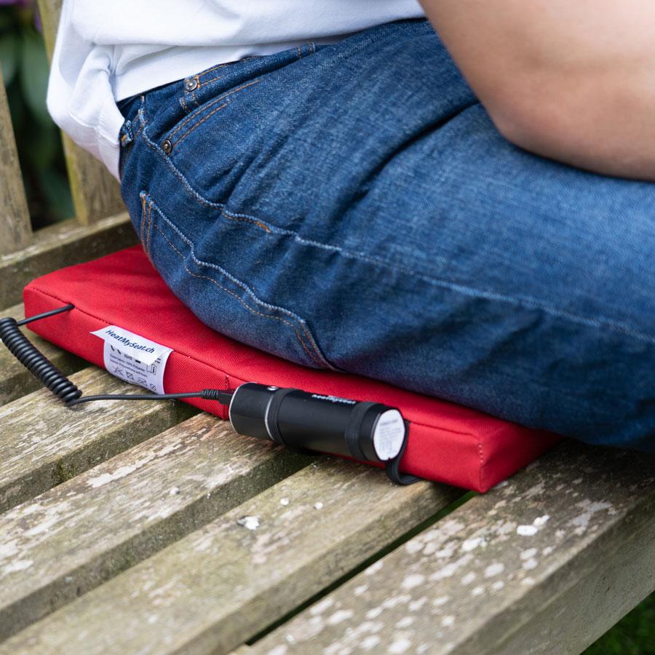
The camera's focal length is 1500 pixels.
Figure out the length of the red fabric piece. I need it in centimetres. Format: JSON
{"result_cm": 37.7}
How much is the width of the cylindrical battery pack? I need it in centimetres. Format: JSON
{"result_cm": 3.6}
Guess the length of the white label on cushion. I need it in centimetres. Format: JSON
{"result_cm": 6.1}
If you measured straight from the cylindrical battery pack near (318,422) to the white label on cushion near (134,357) with a ruler, what would you get? I need it in centimetres. Format: JSON
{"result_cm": 19.3}
